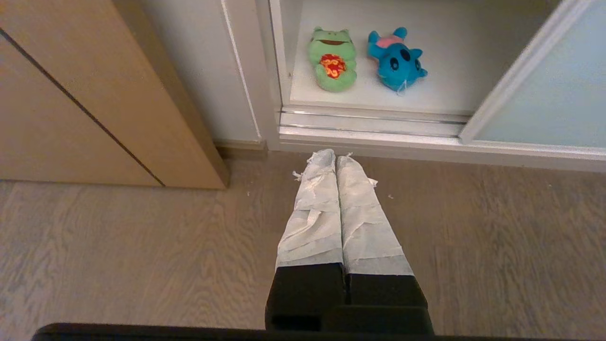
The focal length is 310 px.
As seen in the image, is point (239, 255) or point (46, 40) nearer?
point (46, 40)

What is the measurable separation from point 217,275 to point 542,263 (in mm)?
732

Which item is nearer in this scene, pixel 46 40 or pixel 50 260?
pixel 46 40

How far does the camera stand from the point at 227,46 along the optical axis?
49.4cm

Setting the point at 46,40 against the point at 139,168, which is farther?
the point at 139,168

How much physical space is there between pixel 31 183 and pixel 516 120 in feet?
3.884

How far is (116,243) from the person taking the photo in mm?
717

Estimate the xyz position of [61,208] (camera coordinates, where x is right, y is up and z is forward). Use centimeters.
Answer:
(-60.4, -8.5, 75.6)

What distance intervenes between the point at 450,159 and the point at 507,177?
0.148 metres

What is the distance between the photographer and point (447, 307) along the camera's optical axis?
2.124ft

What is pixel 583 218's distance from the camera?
0.729 meters

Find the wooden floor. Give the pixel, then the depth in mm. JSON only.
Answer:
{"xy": [141, 255], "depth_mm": 703}

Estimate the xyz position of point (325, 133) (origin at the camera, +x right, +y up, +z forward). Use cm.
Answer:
(5.1, 10.2, 76.1)

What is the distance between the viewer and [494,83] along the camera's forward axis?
2.658 feet

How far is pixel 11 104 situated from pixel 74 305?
1.439 feet

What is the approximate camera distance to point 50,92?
43.9 centimetres

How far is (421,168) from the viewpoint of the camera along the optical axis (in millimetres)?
790

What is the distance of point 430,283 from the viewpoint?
0.668m
